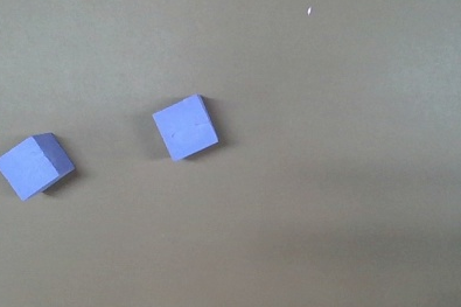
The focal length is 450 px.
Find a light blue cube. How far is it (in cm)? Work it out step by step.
Pixel: (37, 161)
Edges: (10, 181), (61, 146)
Size in the image = sqrt((61 - 10)^2 + (181 - 146)^2) = 62 px
True size ≈ 7.7 cm
Distance = focal length * true size / size in the image = 450 * 7.7 / 62 = 55.9 cm
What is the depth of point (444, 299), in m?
0.629
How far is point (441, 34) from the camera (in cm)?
56.5
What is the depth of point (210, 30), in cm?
57.1
